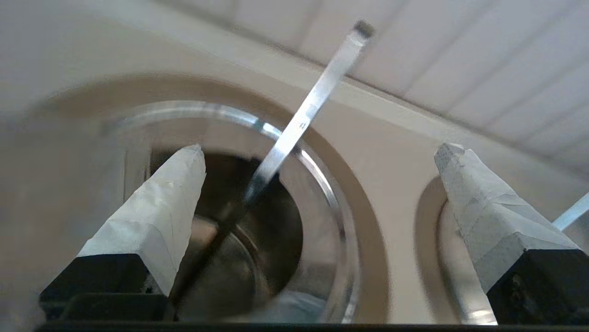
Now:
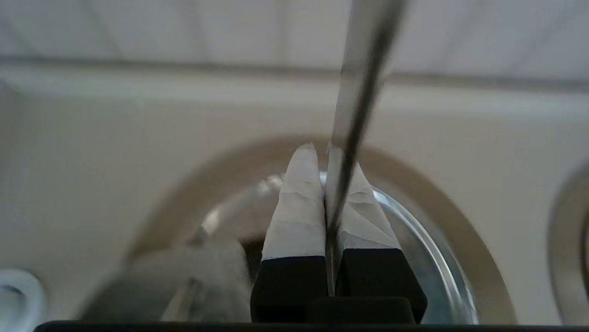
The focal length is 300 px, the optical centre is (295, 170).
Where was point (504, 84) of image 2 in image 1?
[400, 102]
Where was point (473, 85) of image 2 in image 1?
[379, 95]
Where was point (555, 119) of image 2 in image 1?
[431, 142]
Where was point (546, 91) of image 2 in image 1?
[427, 117]
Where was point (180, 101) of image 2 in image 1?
[116, 18]
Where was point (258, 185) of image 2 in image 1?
[179, 112]
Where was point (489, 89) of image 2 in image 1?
[390, 102]
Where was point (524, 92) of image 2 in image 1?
[413, 113]
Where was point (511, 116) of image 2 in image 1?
[402, 131]
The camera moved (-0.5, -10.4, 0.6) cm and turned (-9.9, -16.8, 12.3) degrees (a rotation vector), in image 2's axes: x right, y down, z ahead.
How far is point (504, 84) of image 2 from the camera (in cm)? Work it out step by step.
Same point in image 1: (400, 102)
Lens distortion: small
Corrected for the turn = (400, 102) rotated by (9.9, 16.8, -12.3) degrees = (497, -9)
Disparity in y = -9 - 84 = -93 px
Pixels from centre = -9 - 170 = -179 px
Depth = (focal length * move down - pixels from centre * move ahead) / disparity = (300 * (-10.4) - (-179) * 0.6) / (-93) = (-3120 - (-107.4)) / (-93) = -3012.6 / (-93) = 32.4 cm
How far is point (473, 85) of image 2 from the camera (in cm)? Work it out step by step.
Same point in image 1: (379, 95)
Lens distortion: small
Corrected for the turn = (379, 95) rotated by (9.9, 16.8, -12.3) degrees = (466, -9)
Disparity in y = -9 - 85 = -94 px
Pixels from centre = -9 - 170 = -179 px
Depth = (focal length * move down - pixels from centre * move ahead) / disparity = (300 * (-10.4) - (-179) * 0.6) / (-94) = (-3120 - (-107.4)) / (-94) = -3012.6 / (-94) = 32.0 cm
